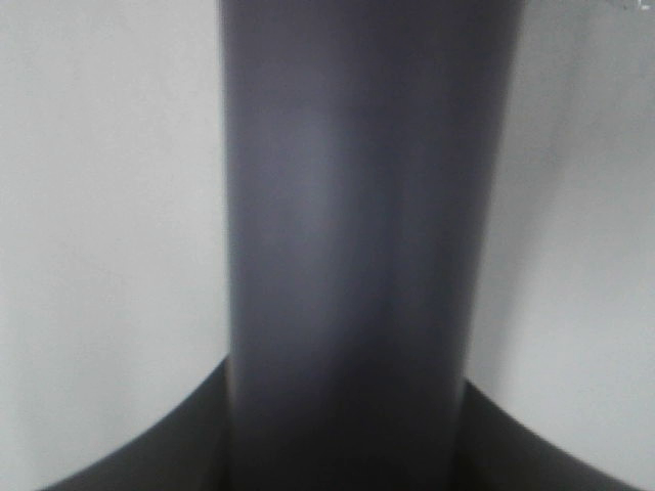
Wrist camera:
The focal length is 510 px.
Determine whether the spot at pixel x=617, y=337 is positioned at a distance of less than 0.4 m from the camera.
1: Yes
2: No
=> 1: Yes
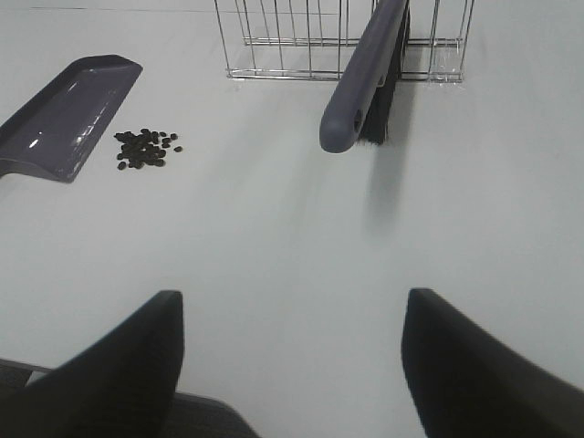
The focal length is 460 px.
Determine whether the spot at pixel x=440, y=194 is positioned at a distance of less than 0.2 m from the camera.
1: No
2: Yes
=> 1: No
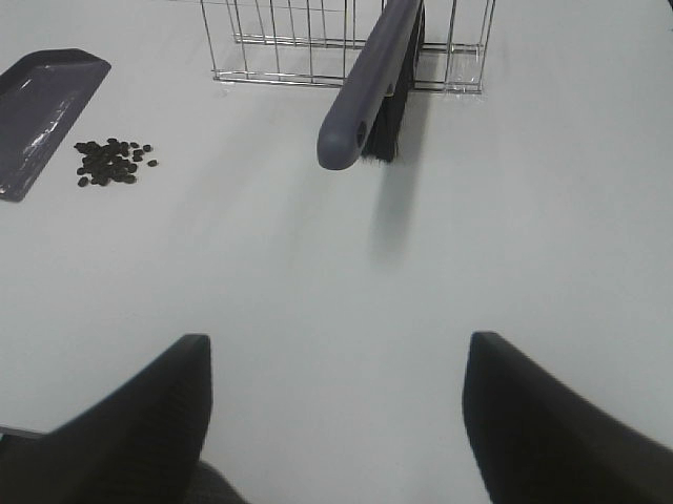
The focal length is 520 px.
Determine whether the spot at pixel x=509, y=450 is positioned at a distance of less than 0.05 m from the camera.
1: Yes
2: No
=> 2: No
